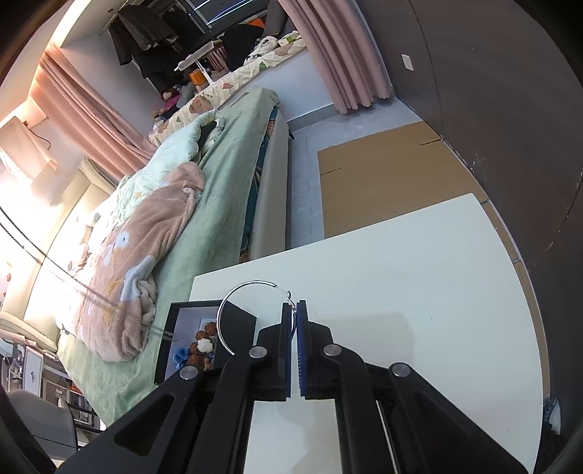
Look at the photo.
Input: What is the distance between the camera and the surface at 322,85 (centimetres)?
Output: 126.3
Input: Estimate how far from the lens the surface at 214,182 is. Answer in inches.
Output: 23.1
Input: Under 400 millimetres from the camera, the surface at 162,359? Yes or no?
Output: yes
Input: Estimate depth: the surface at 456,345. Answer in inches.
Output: 5.7
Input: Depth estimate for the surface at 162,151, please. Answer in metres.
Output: 0.805
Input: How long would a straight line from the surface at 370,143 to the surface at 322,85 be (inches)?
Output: 25.5
